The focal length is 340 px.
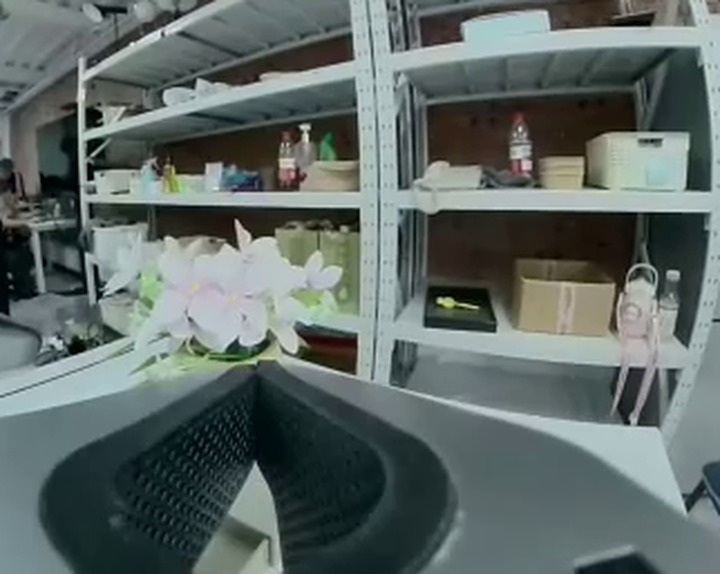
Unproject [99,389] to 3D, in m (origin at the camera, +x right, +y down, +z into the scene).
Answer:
(-0.353, 0.169, 0.395)

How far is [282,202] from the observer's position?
1155 millimetres

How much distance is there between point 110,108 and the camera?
1.513 m

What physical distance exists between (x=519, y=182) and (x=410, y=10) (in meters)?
0.992

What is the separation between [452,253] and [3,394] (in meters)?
1.679

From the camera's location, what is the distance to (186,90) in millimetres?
1291

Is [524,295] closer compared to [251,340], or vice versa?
[251,340]

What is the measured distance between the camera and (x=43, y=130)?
1.919 metres

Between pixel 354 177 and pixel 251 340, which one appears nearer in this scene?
pixel 251 340

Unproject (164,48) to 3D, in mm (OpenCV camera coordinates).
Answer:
(-959, -1226, 1255)

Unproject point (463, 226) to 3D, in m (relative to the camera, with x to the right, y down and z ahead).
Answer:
(0.492, -0.266, 1.620)

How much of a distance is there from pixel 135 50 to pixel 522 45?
1764mm

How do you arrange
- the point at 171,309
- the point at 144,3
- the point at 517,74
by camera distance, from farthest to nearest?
the point at 144,3 → the point at 517,74 → the point at 171,309

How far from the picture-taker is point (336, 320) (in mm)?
1202

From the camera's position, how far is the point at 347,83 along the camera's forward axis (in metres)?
1.031

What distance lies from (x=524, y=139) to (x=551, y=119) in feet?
1.850

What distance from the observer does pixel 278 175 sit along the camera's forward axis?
122.4 centimetres

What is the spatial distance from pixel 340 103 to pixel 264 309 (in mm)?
1418

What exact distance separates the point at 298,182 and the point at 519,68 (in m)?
0.859

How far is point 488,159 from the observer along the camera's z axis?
58.47 inches

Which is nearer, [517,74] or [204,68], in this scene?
[517,74]

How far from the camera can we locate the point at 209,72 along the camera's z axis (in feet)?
5.677

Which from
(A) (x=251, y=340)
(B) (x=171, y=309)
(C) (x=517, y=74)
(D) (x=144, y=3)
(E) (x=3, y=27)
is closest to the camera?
(B) (x=171, y=309)
